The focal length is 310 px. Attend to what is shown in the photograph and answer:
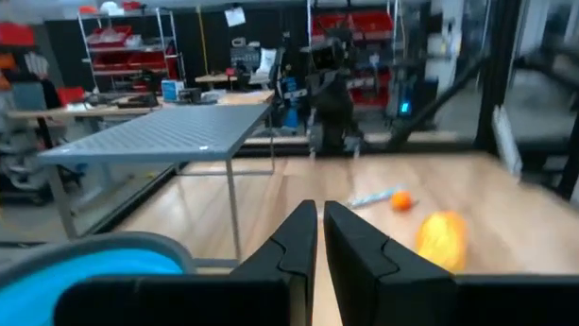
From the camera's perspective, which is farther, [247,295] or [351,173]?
[351,173]

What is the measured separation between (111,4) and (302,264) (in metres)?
5.567

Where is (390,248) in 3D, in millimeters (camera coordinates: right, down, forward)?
(23, 19, 69)

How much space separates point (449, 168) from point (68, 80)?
18.460ft

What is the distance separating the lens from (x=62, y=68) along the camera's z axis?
15.174ft

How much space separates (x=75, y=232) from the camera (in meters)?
0.406

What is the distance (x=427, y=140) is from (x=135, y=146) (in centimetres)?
66.6

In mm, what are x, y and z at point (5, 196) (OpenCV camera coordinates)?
(-2337, 272, 2515)

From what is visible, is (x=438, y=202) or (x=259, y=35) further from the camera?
(x=259, y=35)

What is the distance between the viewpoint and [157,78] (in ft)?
8.851

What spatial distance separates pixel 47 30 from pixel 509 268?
5.971 metres

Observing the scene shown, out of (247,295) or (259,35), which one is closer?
(247,295)

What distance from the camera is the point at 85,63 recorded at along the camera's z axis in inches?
180.23

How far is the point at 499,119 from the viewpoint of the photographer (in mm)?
687

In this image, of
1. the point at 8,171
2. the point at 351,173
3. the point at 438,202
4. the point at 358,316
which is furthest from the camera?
the point at 8,171

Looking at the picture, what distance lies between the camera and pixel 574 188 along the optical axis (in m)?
0.708

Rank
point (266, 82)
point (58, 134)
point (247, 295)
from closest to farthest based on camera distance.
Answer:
point (247, 295)
point (58, 134)
point (266, 82)

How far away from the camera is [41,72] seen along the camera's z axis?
246.5cm

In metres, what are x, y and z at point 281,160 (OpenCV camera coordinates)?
(-0.018, -0.007, 0.760)

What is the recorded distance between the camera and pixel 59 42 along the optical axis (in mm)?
4510

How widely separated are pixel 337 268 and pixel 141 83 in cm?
302.1

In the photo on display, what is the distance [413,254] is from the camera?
0.216 ft

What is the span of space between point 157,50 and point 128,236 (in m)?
4.826
